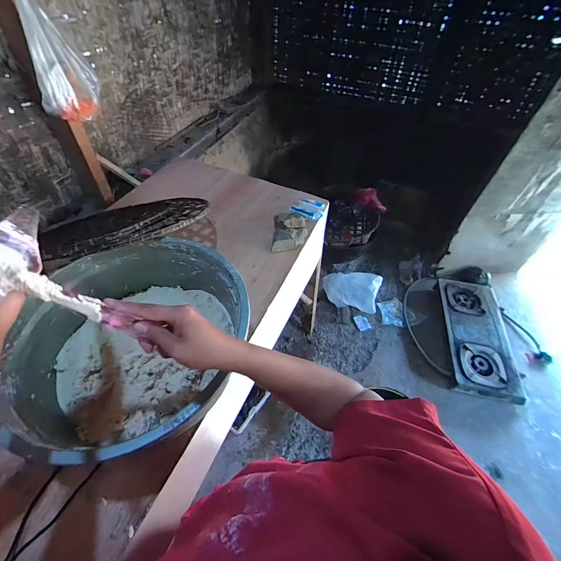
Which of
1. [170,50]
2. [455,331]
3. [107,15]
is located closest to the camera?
[107,15]

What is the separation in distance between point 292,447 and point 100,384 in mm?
1054

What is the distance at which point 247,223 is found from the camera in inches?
35.30

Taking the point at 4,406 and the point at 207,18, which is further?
the point at 207,18

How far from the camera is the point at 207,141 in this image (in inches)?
58.43

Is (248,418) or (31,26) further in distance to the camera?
(248,418)

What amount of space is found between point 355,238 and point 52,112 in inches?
53.00

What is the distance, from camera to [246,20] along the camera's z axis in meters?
1.67

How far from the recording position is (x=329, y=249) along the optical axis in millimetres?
1731

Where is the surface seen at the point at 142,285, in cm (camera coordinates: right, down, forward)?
(-33.1, 1.3, 68.5)

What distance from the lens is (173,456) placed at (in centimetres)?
51.4

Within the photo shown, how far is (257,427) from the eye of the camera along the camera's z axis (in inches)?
53.95

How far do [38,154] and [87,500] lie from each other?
3.187ft

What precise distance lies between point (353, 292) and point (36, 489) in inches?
61.04

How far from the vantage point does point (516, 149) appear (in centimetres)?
151.7

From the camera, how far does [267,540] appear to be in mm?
268

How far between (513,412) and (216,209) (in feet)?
5.22

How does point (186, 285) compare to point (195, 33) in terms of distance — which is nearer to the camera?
point (186, 285)

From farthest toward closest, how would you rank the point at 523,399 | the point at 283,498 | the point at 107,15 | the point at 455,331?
the point at 455,331 → the point at 523,399 → the point at 107,15 → the point at 283,498

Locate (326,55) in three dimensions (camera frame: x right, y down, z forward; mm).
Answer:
(291, -1426, 1812)

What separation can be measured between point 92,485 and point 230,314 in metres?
0.38

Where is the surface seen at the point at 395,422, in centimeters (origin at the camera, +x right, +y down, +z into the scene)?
(12.5, 15.5, 31.1)

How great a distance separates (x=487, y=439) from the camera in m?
1.29
